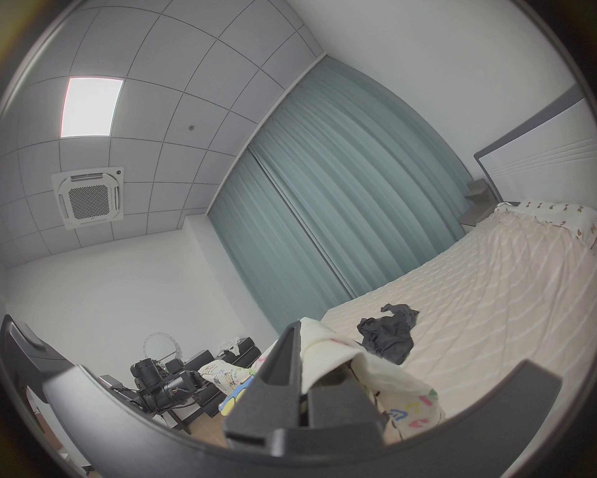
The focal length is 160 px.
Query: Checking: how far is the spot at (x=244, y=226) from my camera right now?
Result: Roughly 248 cm
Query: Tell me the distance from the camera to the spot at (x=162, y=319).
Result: Roughly 175 cm
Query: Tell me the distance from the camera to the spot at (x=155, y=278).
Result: Roughly 199 cm
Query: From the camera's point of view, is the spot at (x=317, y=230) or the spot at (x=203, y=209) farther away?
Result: The spot at (x=203, y=209)
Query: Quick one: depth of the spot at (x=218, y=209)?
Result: Roughly 279 cm
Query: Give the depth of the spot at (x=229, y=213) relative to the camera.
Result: Roughly 262 cm
